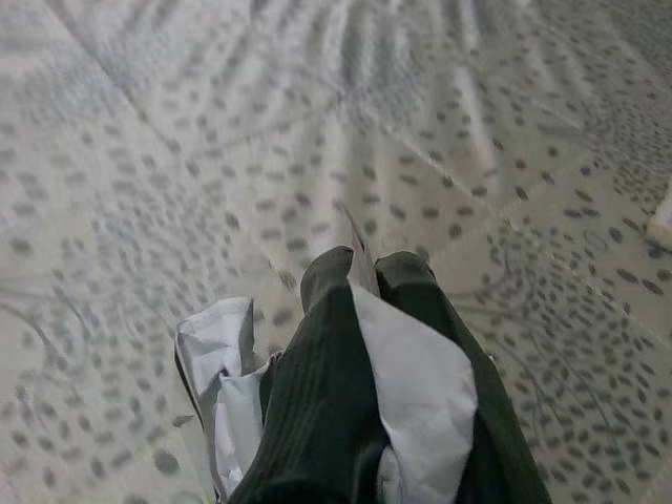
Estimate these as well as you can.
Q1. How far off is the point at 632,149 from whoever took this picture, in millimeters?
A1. around 244 mm

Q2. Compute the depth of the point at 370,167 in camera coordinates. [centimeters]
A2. around 20.9 cm

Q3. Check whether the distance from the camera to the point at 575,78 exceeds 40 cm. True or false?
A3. false

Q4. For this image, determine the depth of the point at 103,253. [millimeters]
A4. around 165 mm

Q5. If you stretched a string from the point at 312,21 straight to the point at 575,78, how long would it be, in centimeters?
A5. around 18.1 cm

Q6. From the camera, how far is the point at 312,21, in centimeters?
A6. around 28.9 cm

